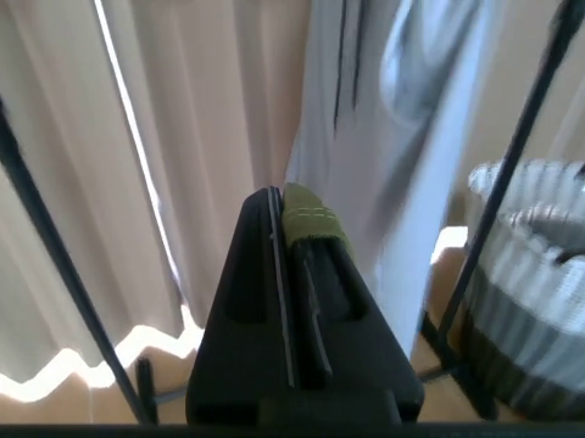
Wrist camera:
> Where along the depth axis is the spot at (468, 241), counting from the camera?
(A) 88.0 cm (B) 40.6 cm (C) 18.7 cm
(A)
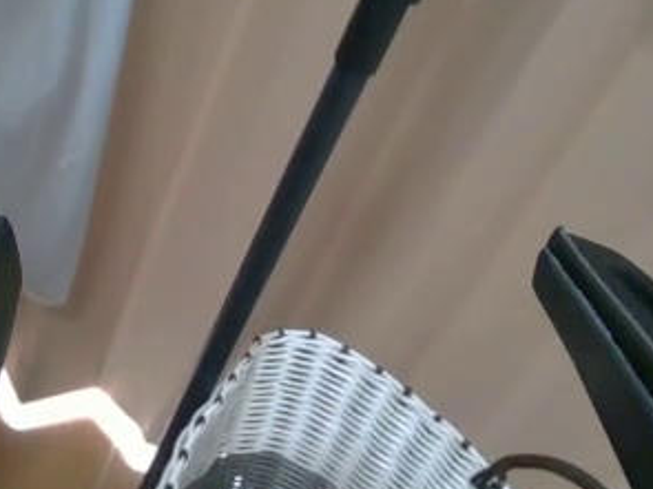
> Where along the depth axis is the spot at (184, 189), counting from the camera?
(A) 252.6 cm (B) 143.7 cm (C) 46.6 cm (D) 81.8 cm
(D)
